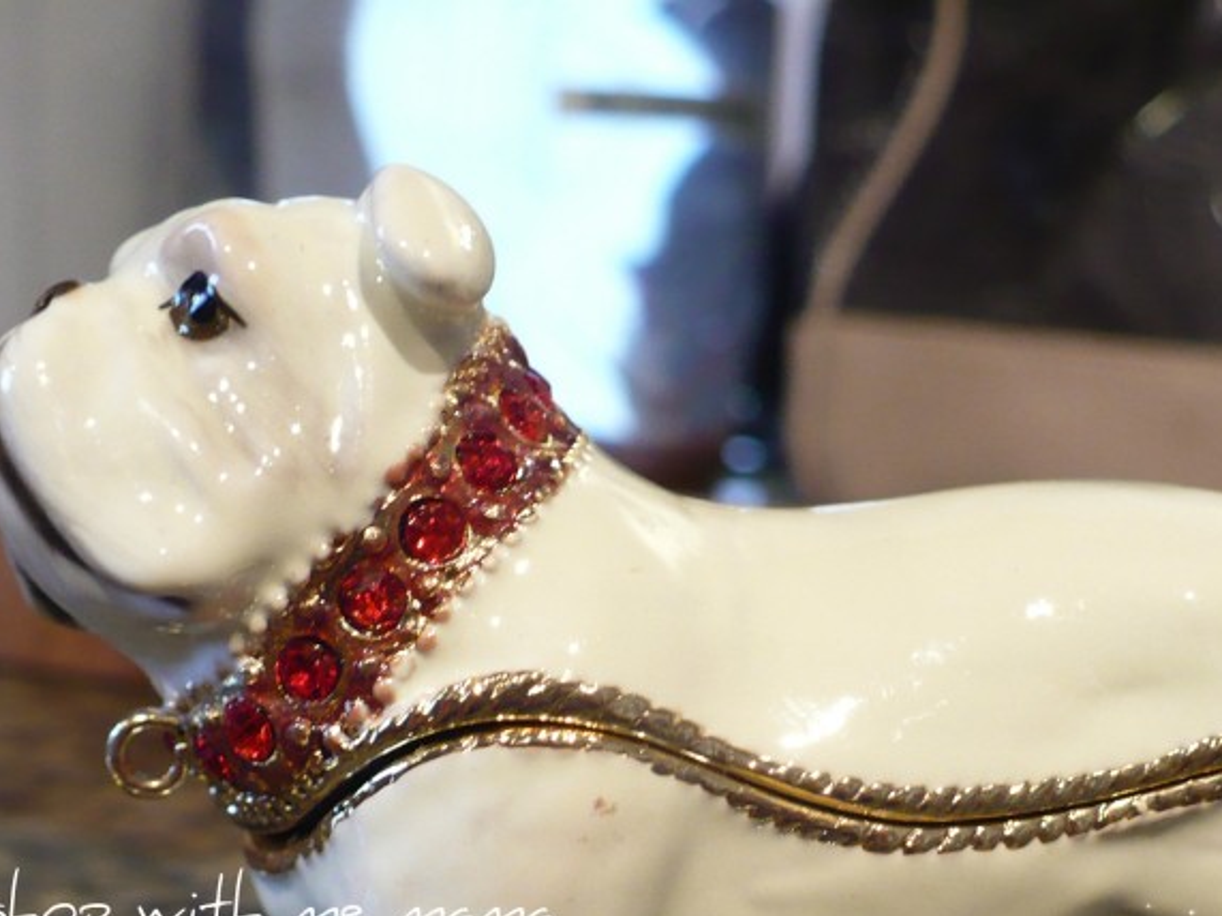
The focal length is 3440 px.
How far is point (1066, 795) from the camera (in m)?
0.16
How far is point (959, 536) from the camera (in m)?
0.17
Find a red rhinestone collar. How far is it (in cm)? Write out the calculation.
Location: (364, 606)
Endpoints: (159, 795), (544, 382)
Size in the image = sqrt((544 - 159)**2 + (795 - 382)**2) = 565 px
Actual size ~ 2.6 cm
Depth = focal length * actual size / size in the image = 3440 * 2.6 / 565 = 15.8 cm
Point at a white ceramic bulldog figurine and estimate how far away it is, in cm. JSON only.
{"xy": [754, 773], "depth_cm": 15.9}
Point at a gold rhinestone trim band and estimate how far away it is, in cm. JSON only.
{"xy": [880, 803], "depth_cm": 16.0}
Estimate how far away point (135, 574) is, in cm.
15.5
